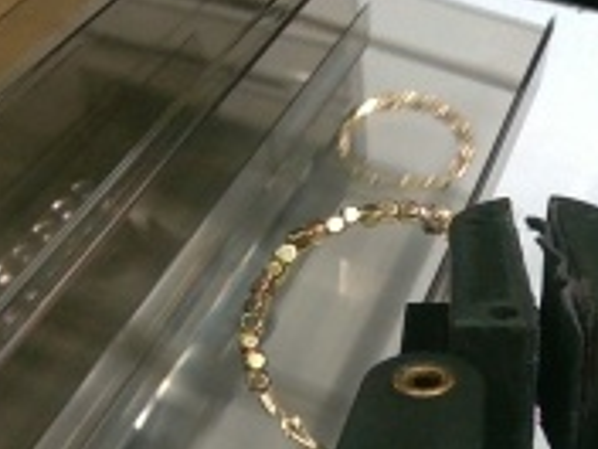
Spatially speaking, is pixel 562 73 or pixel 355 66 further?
pixel 562 73

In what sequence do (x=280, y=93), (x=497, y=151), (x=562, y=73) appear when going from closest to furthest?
(x=497, y=151) < (x=280, y=93) < (x=562, y=73)

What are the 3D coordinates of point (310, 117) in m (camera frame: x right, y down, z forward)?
(0.005, -0.036, 0.252)

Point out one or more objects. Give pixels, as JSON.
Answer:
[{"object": "gold ring bracelet", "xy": [406, 137]}, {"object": "gold chain", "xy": [317, 280]}]

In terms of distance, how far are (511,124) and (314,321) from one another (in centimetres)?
11.5

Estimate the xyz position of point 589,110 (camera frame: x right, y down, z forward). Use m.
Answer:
(0.144, -0.057, 0.349)

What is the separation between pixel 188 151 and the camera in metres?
0.21

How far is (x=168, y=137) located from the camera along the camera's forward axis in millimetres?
209

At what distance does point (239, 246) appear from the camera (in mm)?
234

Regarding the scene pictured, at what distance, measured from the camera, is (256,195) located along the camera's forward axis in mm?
233

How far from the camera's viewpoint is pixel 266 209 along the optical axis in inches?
9.53

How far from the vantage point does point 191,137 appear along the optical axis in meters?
0.21

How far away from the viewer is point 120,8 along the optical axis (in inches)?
10.45

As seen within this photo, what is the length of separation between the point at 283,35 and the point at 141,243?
3.16 inches

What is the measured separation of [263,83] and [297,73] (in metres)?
0.02

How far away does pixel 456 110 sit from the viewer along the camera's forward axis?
10.46 inches

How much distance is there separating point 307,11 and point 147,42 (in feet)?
0.20

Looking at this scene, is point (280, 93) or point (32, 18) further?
point (32, 18)
